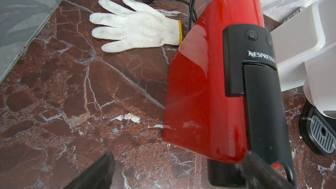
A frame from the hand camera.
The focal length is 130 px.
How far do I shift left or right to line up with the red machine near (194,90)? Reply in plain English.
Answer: Seen from the wrist camera, the red machine near (194,90) is offset from the fingertips by 0.022 m right.
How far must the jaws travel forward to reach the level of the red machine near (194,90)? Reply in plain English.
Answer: The forward offset of the red machine near (194,90) from the gripper's fingertips along the gripper's pointing direction is 0.090 m.
